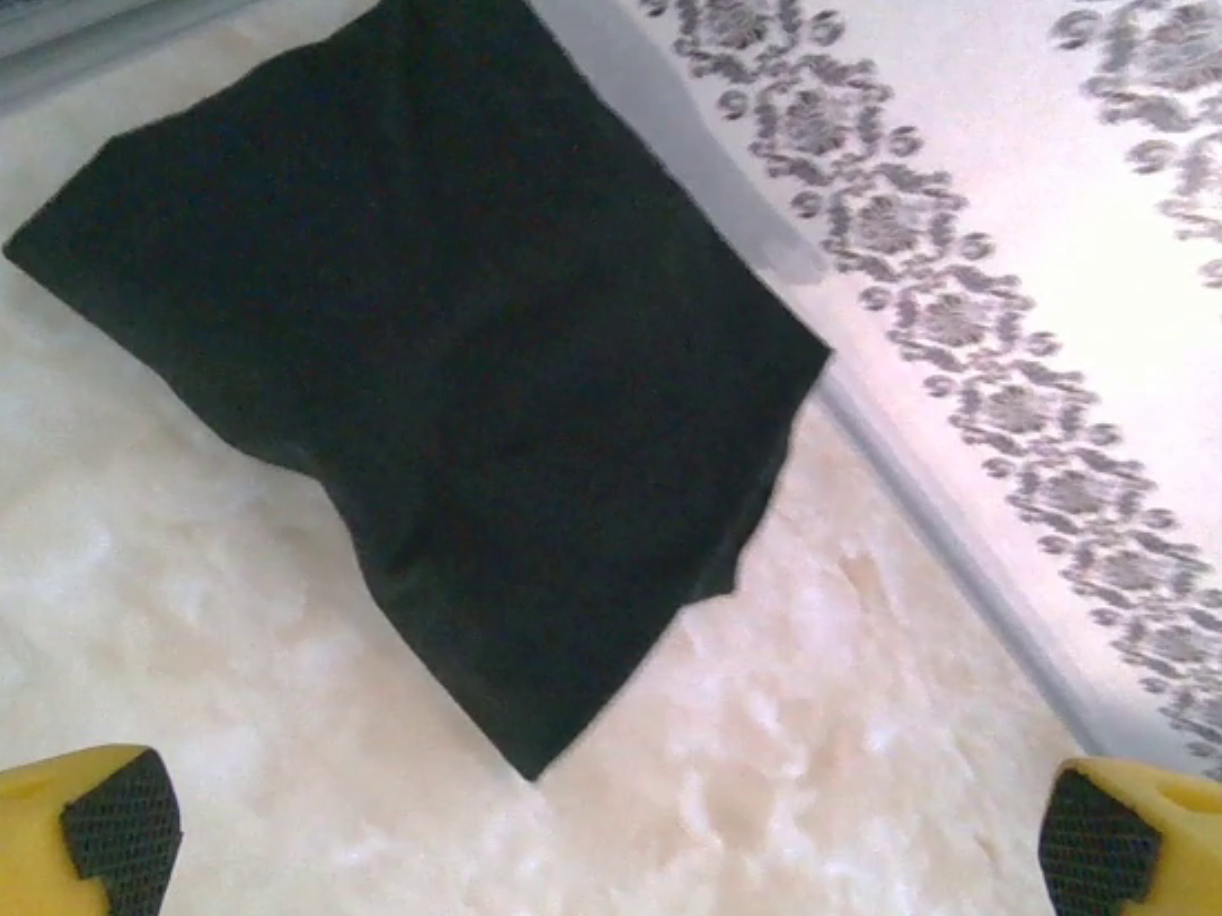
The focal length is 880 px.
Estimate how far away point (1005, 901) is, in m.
0.442
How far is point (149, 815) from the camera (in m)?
0.091
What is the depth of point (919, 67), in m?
0.366
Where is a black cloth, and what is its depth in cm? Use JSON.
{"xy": [400, 260], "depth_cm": 27.7}
